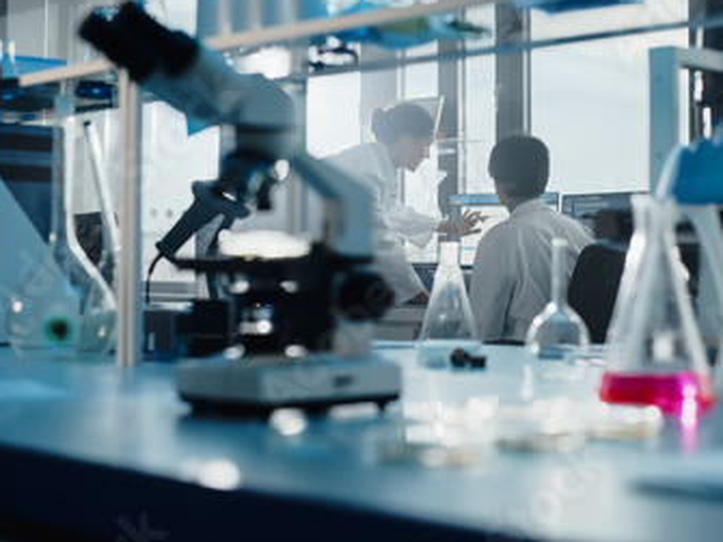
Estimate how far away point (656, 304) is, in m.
1.05
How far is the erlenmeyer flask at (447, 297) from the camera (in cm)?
172.6
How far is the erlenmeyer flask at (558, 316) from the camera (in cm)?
173.2
